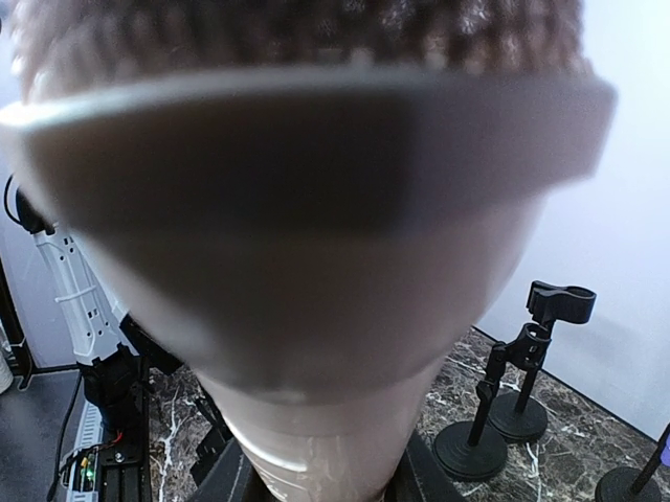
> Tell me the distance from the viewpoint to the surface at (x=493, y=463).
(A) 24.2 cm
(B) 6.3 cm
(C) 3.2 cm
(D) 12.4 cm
B
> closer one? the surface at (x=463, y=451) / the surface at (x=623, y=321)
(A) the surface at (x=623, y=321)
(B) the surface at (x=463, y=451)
B
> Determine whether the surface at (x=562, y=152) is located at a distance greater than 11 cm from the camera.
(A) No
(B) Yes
A
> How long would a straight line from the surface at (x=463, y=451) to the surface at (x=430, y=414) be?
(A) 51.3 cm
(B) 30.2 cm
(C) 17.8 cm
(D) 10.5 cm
A
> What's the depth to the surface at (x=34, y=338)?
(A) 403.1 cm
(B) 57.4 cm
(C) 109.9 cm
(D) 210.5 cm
B
